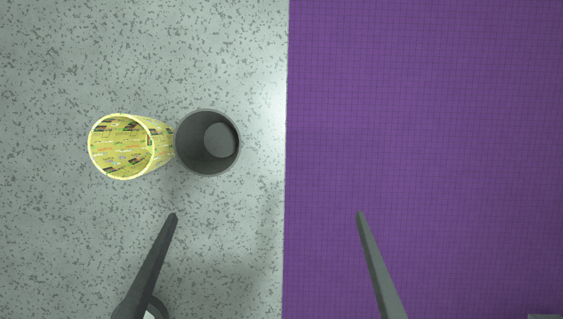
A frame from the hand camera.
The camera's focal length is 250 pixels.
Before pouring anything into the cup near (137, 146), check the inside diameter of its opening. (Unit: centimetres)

about 7.0 centimeters

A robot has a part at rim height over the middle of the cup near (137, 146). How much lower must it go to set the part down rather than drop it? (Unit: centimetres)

about 10.2 centimeters

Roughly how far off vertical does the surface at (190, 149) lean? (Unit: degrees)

about 10 degrees

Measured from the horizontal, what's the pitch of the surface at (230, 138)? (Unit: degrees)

about 0 degrees

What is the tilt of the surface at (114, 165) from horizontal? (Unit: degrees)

about 88 degrees

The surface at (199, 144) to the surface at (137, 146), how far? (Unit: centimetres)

about 9.0 centimeters

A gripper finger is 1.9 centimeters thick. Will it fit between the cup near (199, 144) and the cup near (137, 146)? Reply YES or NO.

NO

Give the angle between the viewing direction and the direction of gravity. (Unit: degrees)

about 7 degrees

